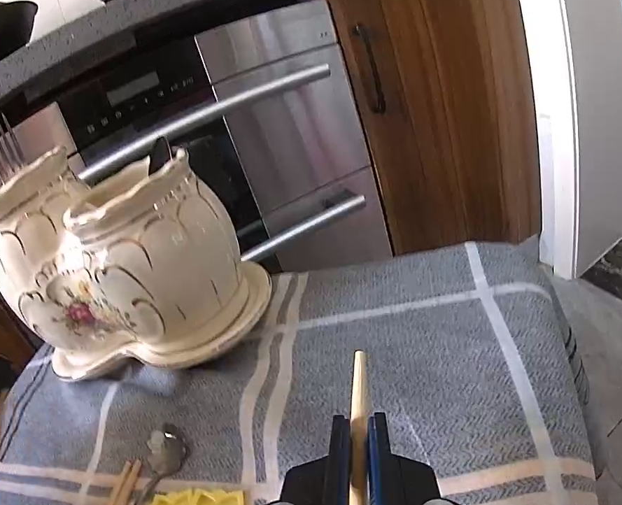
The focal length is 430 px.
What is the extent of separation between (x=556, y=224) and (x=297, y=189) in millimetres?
644

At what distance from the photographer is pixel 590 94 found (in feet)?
2.376

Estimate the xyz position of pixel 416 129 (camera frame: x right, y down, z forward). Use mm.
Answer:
(175, -216, 707)

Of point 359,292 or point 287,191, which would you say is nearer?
point 359,292

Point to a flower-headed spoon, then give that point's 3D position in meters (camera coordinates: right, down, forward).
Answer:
(168, 451), at (-0.077, 0.100, 0.198)

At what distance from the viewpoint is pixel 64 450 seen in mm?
229

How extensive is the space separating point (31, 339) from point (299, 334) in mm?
489

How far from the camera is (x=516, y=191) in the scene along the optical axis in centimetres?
87.6

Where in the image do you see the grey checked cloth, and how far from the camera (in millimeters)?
[416, 343], 214 millimeters

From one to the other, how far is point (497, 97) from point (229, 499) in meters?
0.832

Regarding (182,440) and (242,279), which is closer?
(182,440)

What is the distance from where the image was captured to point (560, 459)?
132 mm

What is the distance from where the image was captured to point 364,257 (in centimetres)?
74.3

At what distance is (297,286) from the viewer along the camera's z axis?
0.297 m

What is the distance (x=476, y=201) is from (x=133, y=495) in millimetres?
806

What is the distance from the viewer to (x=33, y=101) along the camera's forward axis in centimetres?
52.1

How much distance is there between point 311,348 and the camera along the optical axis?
23.6 centimetres

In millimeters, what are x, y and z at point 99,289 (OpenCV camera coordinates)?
(-115, 16, 213)

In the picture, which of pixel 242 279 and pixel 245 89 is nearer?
pixel 242 279
